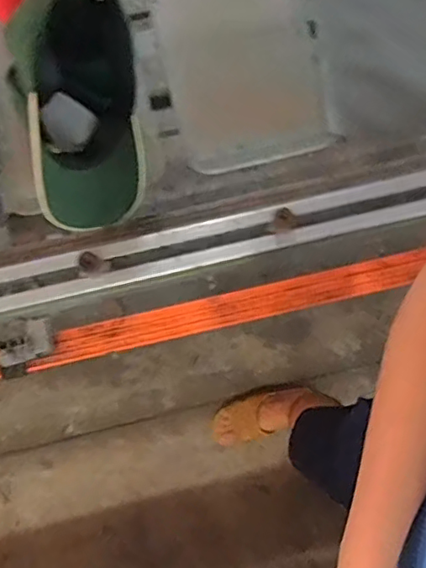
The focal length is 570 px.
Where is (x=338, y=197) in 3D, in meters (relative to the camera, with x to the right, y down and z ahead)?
(0.151, -0.104, 0.685)

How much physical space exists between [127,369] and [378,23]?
952 mm

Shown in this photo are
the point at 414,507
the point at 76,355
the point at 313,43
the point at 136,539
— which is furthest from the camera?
the point at 136,539

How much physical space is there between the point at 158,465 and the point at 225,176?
0.86m

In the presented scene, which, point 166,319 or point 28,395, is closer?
point 166,319

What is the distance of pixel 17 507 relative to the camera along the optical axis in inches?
52.55

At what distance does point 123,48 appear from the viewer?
0.71 m

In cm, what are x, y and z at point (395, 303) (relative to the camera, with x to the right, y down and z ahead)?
(44.4, 4.8, 137.4)

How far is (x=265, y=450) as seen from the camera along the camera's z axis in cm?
130.8

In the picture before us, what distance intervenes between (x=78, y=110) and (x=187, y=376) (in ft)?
2.62

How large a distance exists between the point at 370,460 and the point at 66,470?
1.09 meters

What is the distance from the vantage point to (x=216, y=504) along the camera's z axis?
132.3cm

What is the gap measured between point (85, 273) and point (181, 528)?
88.7 centimetres

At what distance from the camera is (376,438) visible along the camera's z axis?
0.42 metres

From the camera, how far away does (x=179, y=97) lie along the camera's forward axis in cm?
74.1

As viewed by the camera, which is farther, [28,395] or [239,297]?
[28,395]

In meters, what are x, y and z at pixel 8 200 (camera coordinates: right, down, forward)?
(-0.254, -0.104, 0.726)

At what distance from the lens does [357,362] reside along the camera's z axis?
4.524ft

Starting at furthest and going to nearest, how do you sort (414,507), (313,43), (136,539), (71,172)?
1. (136,539)
2. (313,43)
3. (71,172)
4. (414,507)

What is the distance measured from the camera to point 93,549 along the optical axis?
4.329 feet

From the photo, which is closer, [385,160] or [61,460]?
[385,160]

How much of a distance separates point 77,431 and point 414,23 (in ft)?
3.66

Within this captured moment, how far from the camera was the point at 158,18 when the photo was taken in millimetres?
775
